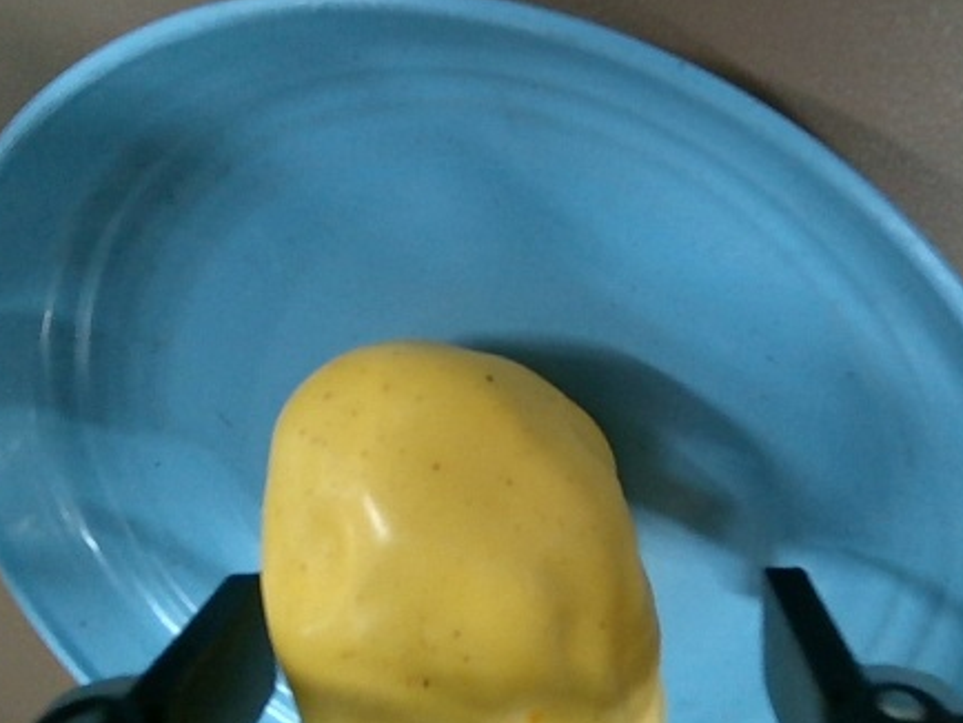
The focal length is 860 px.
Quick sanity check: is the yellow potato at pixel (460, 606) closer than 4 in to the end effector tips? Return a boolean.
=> true
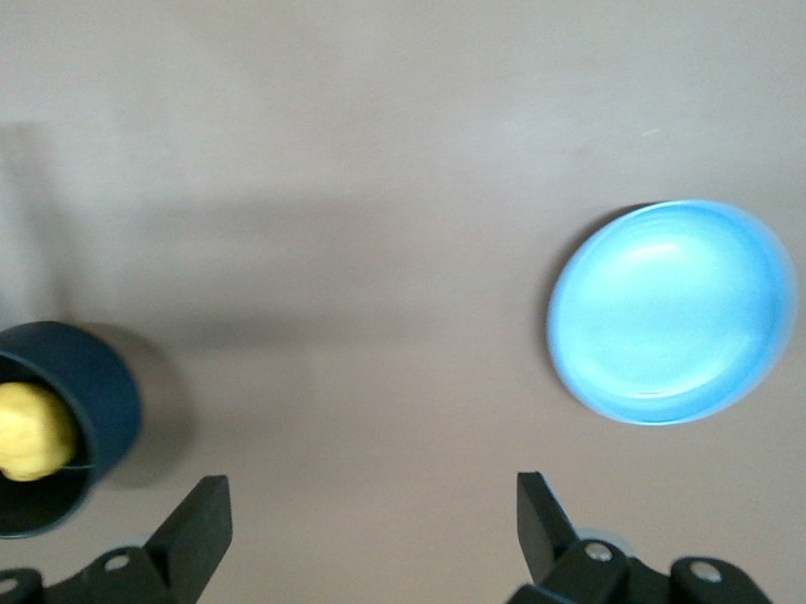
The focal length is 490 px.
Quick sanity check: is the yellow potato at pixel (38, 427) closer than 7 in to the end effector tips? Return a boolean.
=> false
